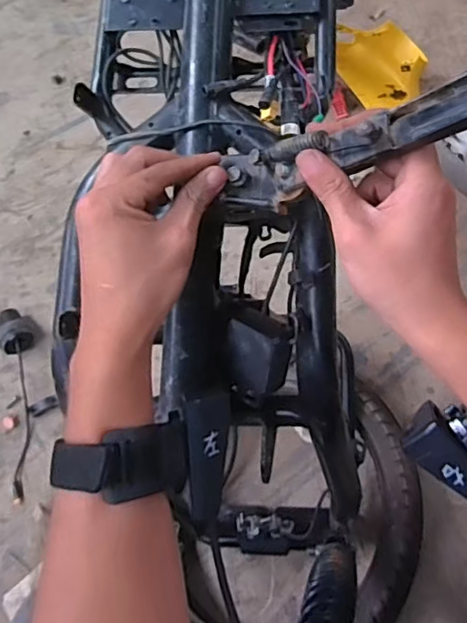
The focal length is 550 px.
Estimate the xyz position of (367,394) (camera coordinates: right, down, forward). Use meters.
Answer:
(0.183, 0.102, 0.758)

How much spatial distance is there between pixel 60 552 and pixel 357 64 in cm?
95.8

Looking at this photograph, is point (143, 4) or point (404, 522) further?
point (404, 522)

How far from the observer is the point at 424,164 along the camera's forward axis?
287 millimetres

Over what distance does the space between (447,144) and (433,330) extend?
2.039 ft

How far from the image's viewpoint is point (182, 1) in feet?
1.469

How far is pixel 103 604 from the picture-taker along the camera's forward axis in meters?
0.325

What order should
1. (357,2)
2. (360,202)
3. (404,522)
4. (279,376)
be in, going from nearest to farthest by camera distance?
(360,202) → (279,376) → (404,522) → (357,2)

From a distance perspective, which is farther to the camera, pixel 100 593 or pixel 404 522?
pixel 404 522

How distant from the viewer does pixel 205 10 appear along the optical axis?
42.2cm

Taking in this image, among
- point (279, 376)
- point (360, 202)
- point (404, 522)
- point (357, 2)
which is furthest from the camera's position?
point (357, 2)

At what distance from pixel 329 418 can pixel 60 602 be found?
0.204 meters

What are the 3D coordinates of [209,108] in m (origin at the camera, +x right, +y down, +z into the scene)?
(-0.020, -0.166, 0.430)

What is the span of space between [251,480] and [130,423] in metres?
0.515

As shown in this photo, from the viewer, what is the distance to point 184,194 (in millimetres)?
363

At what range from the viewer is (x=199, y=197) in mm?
363

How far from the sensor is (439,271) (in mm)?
292

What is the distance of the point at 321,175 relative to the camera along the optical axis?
31.0 centimetres

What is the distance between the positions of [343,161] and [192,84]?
0.607ft

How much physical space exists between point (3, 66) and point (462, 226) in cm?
105.0

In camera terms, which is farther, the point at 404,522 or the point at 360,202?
the point at 404,522

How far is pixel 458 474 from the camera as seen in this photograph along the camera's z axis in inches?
13.18

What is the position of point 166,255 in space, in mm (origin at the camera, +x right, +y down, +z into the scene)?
(-39, -38, 347)
